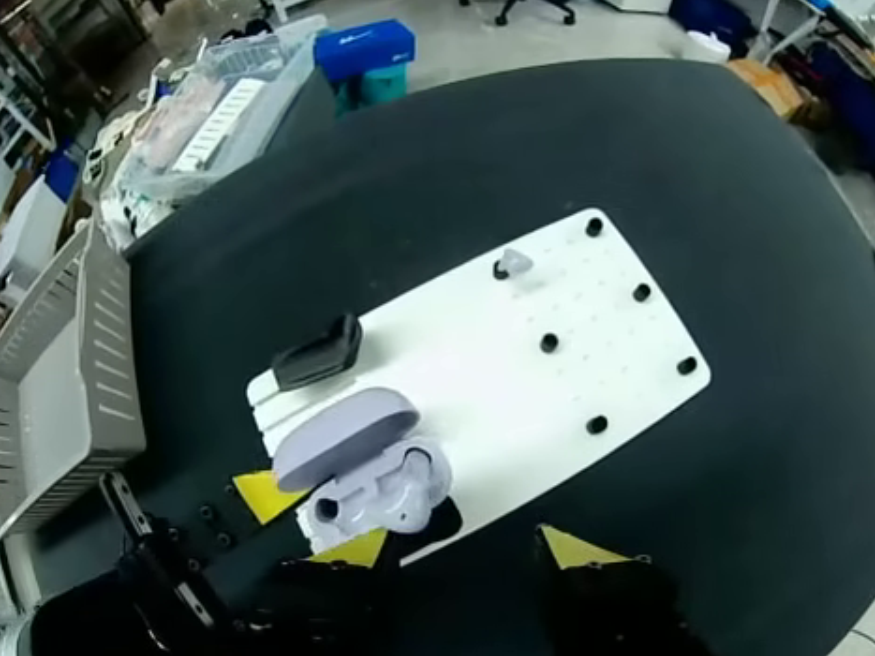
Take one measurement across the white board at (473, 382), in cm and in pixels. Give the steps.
Actual size ~ 15.8 cm
Endpoints: (418, 288), (539, 495)
Size in pixels = sqrt((539 - 418)**2 + (495 - 288)**2) = 240 px
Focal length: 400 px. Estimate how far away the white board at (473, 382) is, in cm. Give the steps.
Depth = focal length * actual size / size in pixels = 400 * 15.8 / 240 = 26.3 cm
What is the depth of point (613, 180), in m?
0.292
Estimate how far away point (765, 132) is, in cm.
31.4
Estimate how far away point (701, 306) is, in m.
0.265
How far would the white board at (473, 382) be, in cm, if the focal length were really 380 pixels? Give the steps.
Depth = focal length * actual size / size in pixels = 380 * 15.8 / 240 = 25.0 cm
